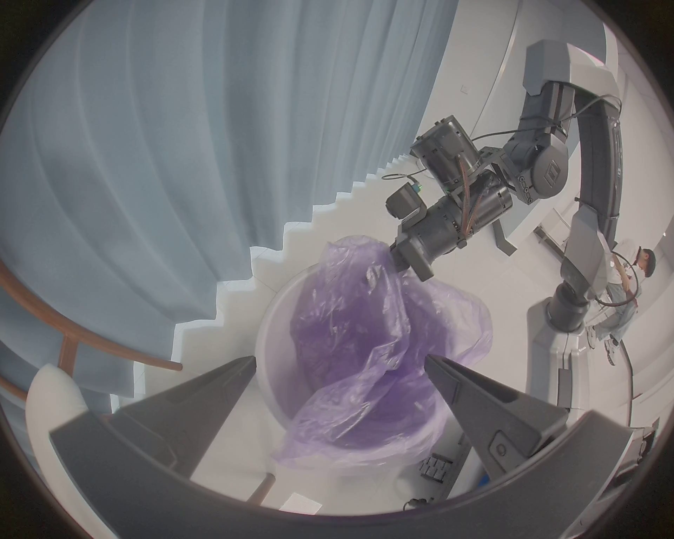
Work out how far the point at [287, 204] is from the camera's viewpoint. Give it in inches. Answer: roughly 26.6 in
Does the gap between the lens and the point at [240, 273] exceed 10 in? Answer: yes
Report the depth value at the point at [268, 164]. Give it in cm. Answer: roughly 41.9 cm
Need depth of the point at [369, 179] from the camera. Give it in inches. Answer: roughly 47.9 in
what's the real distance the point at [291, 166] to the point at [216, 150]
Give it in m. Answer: roughly 0.278 m
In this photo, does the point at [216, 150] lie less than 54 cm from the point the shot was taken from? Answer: yes
